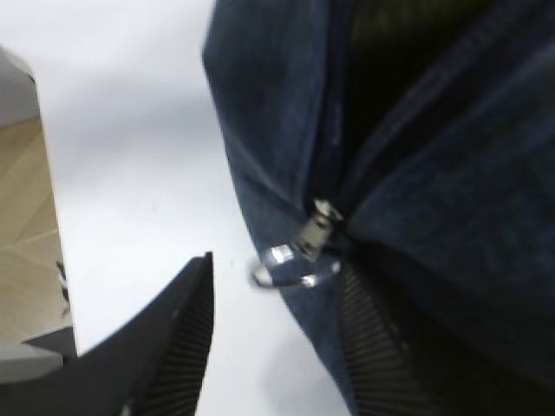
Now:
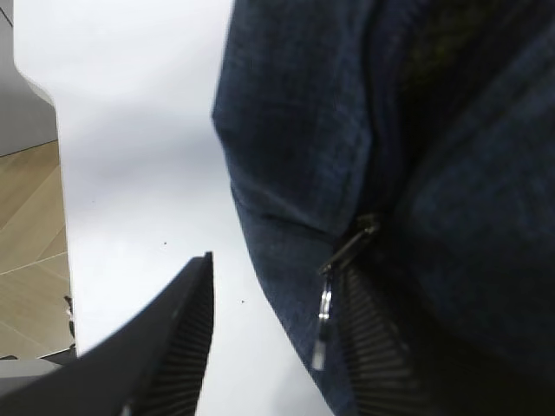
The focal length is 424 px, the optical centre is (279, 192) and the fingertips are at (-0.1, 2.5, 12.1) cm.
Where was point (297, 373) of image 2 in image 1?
[292, 337]
